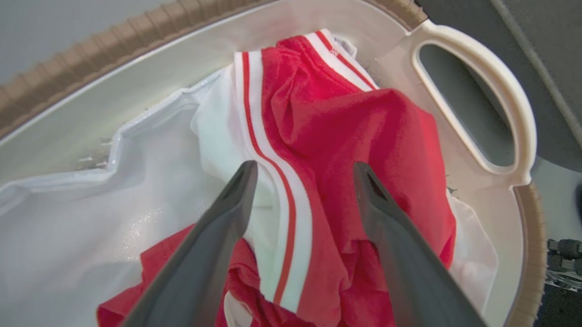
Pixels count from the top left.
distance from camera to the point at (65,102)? 8.7 centimeters
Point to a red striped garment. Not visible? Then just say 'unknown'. (366,134)
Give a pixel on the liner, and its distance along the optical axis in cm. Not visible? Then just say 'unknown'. (60,232), 11.5 centimeters
